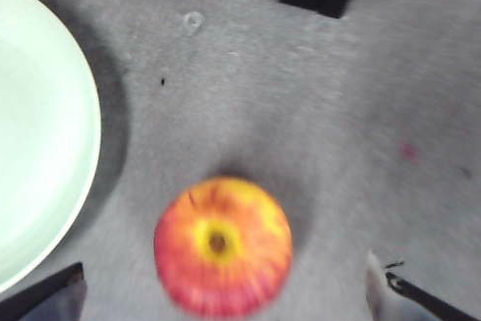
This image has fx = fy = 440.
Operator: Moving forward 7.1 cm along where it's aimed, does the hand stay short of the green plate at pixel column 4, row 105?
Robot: yes
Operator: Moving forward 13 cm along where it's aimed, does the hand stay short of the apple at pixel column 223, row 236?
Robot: no
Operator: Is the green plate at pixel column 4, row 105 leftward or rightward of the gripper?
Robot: left
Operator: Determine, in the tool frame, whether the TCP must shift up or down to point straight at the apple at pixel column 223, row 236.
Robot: down
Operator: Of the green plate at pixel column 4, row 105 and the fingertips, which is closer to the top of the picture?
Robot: the green plate at pixel column 4, row 105
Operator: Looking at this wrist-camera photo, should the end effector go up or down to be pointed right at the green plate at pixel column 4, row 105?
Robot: up
